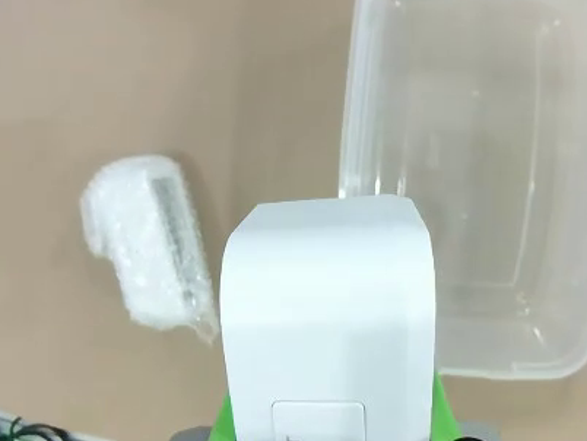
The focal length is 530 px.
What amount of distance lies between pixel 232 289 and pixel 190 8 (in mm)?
439

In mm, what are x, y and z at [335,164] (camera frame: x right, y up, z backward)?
(37, 50, -474)

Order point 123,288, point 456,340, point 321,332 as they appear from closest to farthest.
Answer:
1. point 321,332
2. point 456,340
3. point 123,288

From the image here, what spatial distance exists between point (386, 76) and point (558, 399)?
357 millimetres

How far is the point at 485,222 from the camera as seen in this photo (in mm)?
459

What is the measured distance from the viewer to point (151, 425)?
0.542 meters

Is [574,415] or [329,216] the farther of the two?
[574,415]

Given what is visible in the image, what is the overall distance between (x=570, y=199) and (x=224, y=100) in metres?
0.327

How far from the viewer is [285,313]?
10.3cm

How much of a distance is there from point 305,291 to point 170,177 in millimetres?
371

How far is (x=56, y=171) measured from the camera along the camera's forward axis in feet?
1.709

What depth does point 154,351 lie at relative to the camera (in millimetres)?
528

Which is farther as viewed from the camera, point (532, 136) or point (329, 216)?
point (532, 136)

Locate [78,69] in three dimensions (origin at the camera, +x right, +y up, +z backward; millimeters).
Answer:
(-222, 156, -503)

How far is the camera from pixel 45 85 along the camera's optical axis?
511mm

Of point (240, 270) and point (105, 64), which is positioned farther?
point (105, 64)

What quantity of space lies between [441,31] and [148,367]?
439 millimetres

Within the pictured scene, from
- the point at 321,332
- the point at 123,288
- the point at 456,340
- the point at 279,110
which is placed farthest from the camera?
the point at 279,110

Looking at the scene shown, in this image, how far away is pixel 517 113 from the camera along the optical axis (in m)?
0.442

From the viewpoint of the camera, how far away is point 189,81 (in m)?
0.486

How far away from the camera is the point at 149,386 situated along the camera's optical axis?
53.5 centimetres

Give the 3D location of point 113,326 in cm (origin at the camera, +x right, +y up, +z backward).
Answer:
(-19.1, -10.9, -53.3)

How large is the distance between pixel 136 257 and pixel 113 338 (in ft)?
0.498
